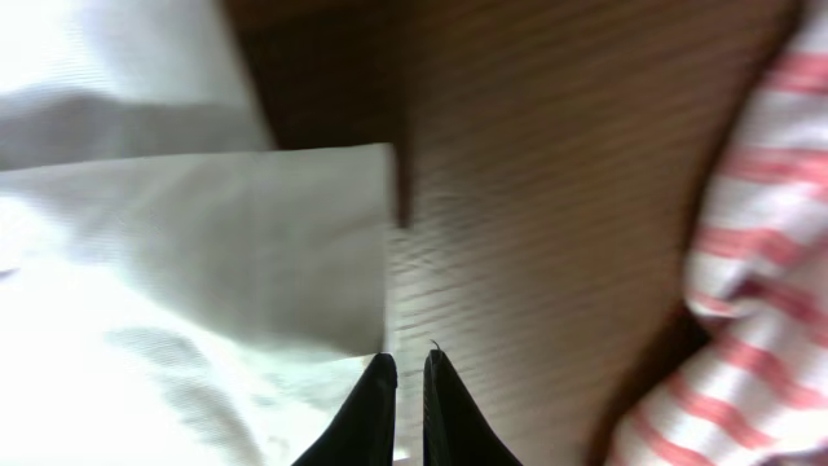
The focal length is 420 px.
my fingertips and the coral-and-white striped garment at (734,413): how far apart? Measure in inches.
~4.4 inches

